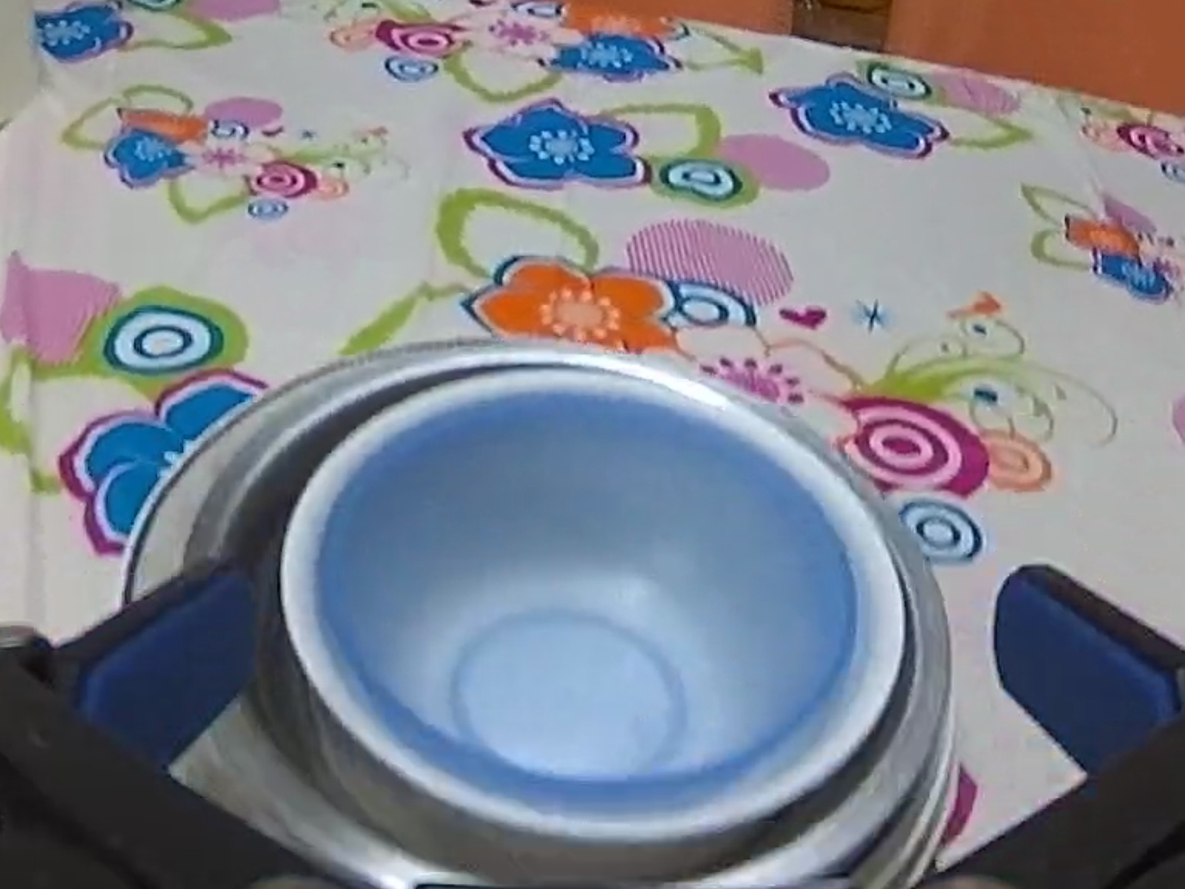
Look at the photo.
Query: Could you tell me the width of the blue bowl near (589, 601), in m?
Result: 0.112 m
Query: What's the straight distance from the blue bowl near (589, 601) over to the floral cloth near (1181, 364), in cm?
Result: 28.1 cm
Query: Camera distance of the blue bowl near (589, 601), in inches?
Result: 9.9 in
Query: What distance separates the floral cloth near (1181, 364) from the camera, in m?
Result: 0.417 m
